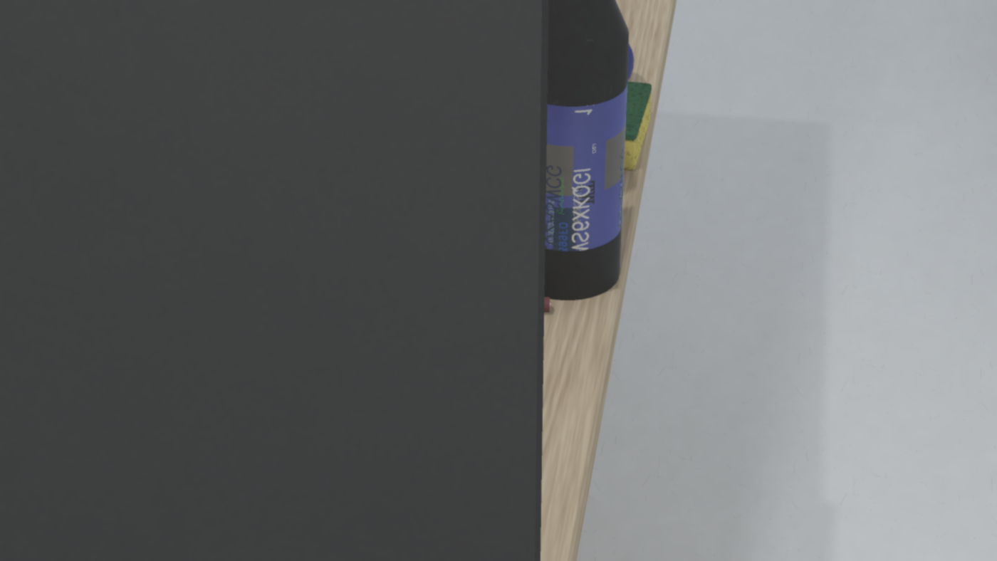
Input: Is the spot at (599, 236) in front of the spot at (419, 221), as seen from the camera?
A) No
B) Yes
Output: A) No
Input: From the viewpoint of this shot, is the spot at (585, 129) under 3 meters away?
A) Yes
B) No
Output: A) Yes
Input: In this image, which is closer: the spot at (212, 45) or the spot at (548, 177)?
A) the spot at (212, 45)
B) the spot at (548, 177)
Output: A) the spot at (212, 45)
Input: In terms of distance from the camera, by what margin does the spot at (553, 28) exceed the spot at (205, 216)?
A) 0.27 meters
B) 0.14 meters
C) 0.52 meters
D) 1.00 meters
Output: C) 0.52 meters
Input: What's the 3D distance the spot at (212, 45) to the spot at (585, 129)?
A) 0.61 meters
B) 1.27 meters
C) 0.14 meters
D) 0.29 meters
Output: A) 0.61 meters
